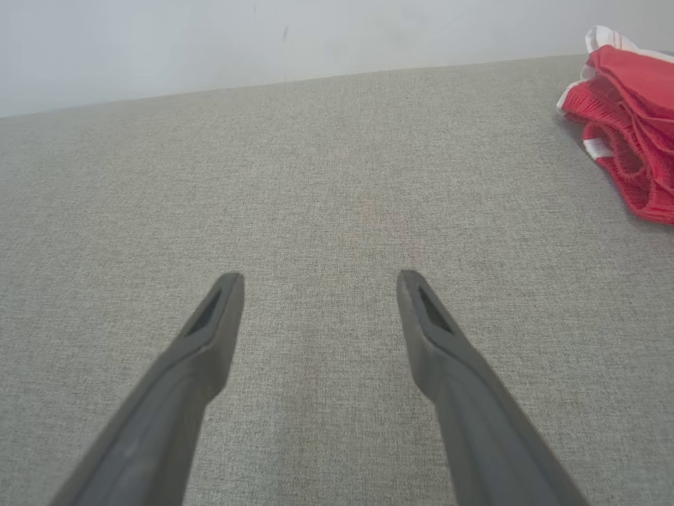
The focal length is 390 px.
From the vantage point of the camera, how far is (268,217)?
250 millimetres

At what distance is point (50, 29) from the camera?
53.6 cm

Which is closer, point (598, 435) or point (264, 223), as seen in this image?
point (598, 435)

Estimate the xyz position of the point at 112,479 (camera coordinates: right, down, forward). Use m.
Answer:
(-0.034, 0.034, 0.054)

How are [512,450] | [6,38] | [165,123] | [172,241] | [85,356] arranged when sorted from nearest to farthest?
[512,450] → [85,356] → [172,241] → [165,123] → [6,38]

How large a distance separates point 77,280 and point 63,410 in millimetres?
85

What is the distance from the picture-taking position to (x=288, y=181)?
27.2 centimetres

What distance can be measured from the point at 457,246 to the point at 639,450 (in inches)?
4.81

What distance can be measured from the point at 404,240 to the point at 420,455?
116 millimetres

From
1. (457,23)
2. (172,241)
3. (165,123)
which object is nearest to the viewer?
(172,241)

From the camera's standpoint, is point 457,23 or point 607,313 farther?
point 457,23

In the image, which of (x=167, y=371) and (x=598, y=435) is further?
(x=598, y=435)

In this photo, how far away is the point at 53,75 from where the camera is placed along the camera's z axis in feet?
1.91

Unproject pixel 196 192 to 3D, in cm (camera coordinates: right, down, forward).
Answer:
(-10.2, -4.5, 27.8)

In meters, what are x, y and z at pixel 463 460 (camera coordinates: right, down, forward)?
(0.023, 0.038, 0.067)

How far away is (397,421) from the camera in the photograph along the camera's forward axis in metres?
0.16

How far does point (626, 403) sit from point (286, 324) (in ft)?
0.52

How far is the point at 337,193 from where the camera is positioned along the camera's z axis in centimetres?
25.8

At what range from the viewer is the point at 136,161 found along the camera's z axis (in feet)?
1.04

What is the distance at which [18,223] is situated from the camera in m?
0.28

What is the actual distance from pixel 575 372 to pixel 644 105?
0.506 feet

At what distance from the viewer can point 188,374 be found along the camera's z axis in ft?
0.24

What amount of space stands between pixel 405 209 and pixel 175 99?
0.31 metres
